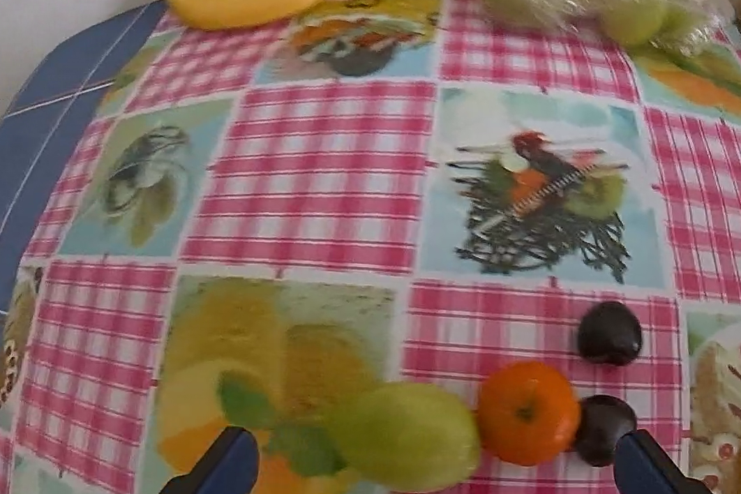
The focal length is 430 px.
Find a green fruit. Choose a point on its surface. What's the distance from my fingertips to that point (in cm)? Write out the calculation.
Where the fingertips would meet: at (431, 416), depth ≈ 13.1 cm
Green fruit: at (411, 438), depth ≈ 12.7 cm
Forward = object depth − fingertip depth = 12.7 − 13.1 = -0.4 cm
Right of the fingertips ≈ -0.6 cm
Down from the fingertips ≈ 0.6 cm
Total distance = √(forward² + right² + down²) = √((-0.4)² + (-0.6)² + 0.6²) = 0.9 cm
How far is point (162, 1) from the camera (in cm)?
31.3
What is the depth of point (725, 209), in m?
0.188
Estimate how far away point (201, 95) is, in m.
0.234
